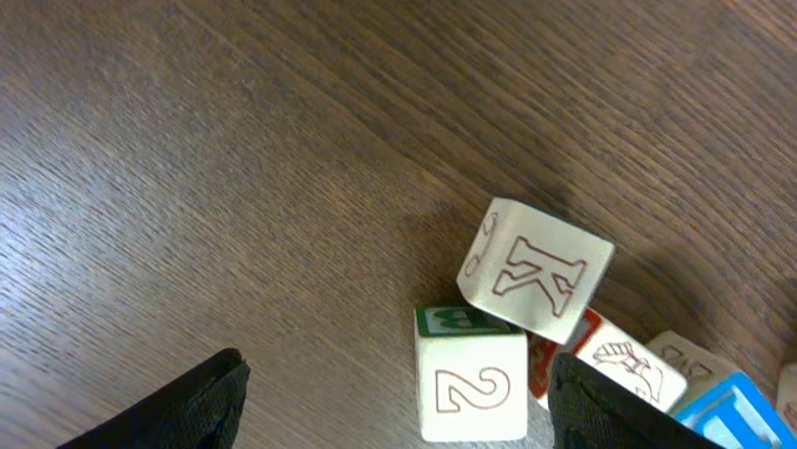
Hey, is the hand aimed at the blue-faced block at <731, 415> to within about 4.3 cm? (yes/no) no
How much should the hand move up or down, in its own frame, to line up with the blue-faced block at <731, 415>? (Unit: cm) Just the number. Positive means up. -2.2
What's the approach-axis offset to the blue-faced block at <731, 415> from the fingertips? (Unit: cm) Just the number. 0.7
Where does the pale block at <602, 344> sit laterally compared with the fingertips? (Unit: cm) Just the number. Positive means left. -5.6
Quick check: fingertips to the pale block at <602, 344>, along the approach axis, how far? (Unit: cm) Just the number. 1.4
